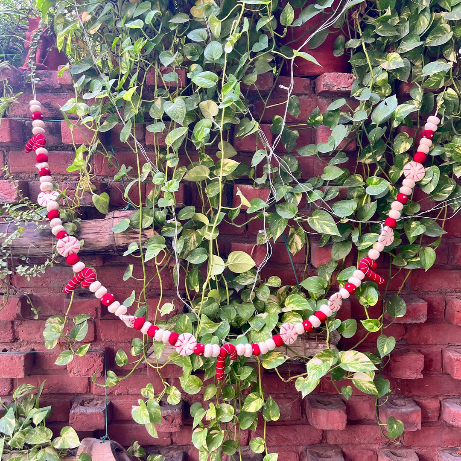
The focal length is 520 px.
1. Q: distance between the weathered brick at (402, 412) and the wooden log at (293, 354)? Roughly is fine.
The weathered brick at (402, 412) and the wooden log at (293, 354) sit about 0.4 metres from each other.
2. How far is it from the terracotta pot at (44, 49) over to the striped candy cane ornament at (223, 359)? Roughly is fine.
distance from the terracotta pot at (44, 49) to the striped candy cane ornament at (223, 359) is roughly 1.0 metres
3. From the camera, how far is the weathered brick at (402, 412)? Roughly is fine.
The z-distance from the camera to the weathered brick at (402, 412) is 1.4 metres.
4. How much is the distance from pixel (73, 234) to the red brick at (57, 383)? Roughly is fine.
Going straight from pixel (73, 234) to the red brick at (57, 383) covers 0.4 metres.
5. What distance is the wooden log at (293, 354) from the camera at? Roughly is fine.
Along the camera's viewing axis, the wooden log at (293, 354) is 1.3 metres out.
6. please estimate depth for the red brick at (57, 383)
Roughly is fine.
By my estimate, the red brick at (57, 383) is 1.4 metres from the camera.
